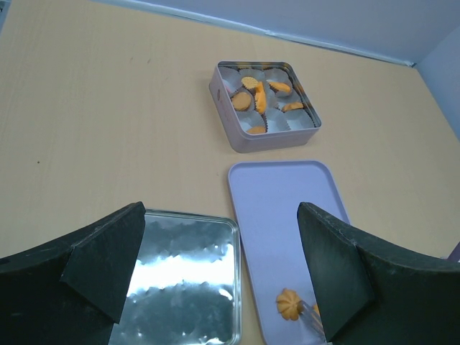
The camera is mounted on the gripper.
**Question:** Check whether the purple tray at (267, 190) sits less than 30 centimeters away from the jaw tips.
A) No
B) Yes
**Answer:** A

